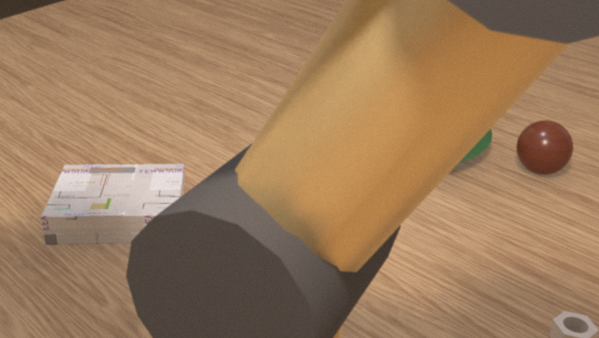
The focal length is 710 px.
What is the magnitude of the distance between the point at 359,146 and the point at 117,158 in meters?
0.650

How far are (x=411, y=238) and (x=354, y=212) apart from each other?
459 millimetres

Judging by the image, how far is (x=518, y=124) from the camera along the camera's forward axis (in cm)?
100.6

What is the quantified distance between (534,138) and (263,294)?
620 mm

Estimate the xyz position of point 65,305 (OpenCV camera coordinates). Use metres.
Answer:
(-0.204, 0.120, 0.620)

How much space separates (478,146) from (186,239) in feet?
2.126

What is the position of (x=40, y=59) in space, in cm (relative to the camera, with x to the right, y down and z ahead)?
(-42.8, -18.1, 117.1)

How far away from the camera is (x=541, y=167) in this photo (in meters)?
0.842

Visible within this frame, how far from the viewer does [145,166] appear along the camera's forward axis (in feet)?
2.565

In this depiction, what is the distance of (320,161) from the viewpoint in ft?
0.918

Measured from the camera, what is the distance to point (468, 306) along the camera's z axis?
2.091ft

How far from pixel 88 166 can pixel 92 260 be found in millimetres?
137

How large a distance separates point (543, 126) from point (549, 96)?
293 mm

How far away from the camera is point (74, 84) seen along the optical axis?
1079mm

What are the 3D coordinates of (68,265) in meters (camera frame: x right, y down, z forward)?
(-0.219, 0.091, 0.672)

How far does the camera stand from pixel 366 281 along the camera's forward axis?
35.5 centimetres

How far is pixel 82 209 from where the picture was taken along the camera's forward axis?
69.8cm

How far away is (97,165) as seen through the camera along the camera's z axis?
779 millimetres
